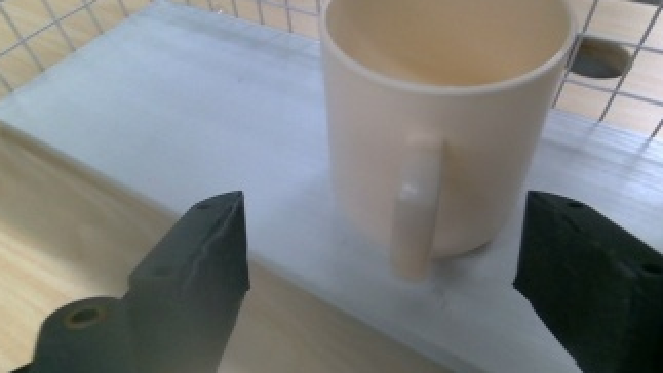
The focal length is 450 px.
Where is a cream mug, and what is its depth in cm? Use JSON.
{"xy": [444, 103], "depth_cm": 12.3}
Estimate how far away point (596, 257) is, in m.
0.079
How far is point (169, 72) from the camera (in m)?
0.292
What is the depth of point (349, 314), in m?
0.194
